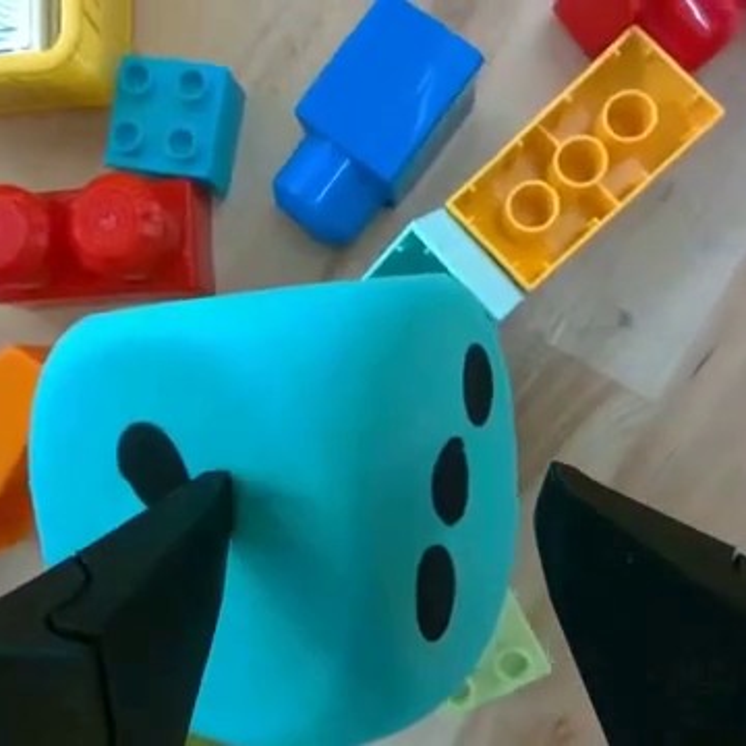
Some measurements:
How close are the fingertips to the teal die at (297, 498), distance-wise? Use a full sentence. Measured from the fingertips, the teal die at (297, 498) is 0.7 in away.
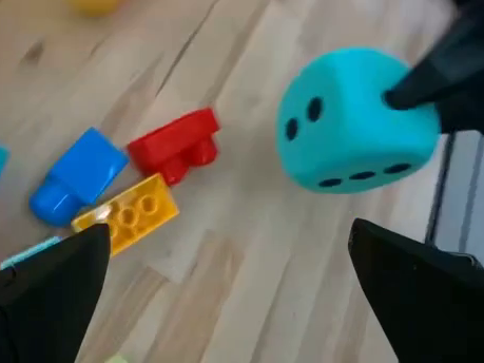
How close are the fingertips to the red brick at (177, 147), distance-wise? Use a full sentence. Measured from the fingertips, the red brick at (177, 147) is 5.4 in away.
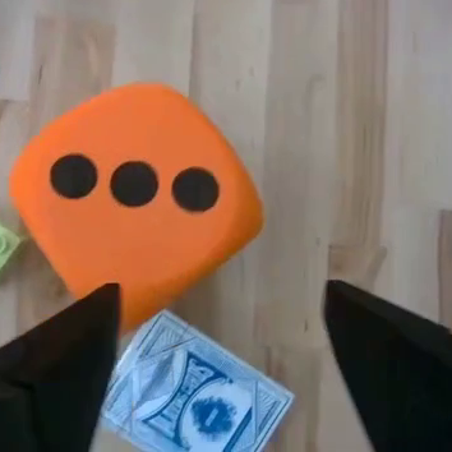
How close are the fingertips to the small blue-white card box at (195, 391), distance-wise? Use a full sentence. Measured from the fingertips, the small blue-white card box at (195, 391) is 5.2 in away.
